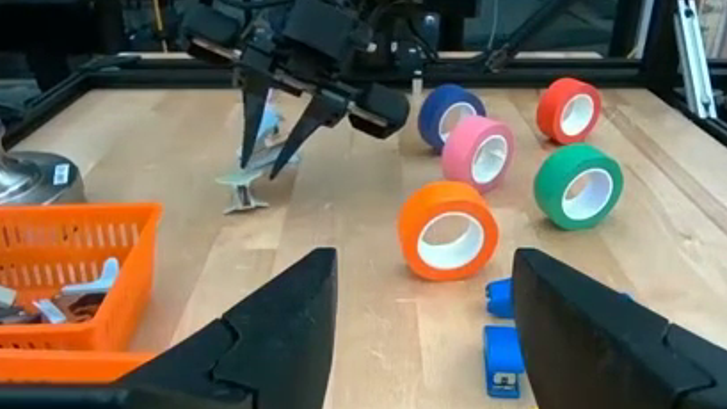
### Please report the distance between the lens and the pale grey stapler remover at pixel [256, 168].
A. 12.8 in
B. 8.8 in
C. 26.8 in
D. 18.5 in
D.

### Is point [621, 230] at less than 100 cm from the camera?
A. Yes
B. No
A.

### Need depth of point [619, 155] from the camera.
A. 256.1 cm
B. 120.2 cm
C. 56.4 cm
C.

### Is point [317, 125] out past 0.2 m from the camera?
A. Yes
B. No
A.

